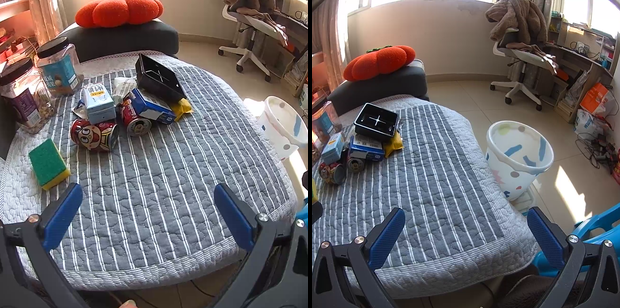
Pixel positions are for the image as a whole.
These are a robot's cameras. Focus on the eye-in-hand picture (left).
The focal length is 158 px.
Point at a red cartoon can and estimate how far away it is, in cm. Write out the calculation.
Location: (94, 136)
Opposite edges: (93, 151), (94, 125)
Size in pixels = √((94 − 93)² + (151 − 125)²) = 26 px
Actual size ≈ 4.6 cm
Distance from the camera = focal length × actual size ÷ size in pixels = 158 × 4.6 ÷ 26 = 28.0 cm
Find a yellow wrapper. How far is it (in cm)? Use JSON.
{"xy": [183, 107], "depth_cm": 34.2}
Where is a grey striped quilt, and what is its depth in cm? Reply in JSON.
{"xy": [167, 184], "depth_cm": 25.1}
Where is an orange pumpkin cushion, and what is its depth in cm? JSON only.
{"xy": [120, 10], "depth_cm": 38.3}
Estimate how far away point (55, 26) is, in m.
0.841
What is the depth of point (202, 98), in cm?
38.8
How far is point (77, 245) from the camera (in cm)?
18.4
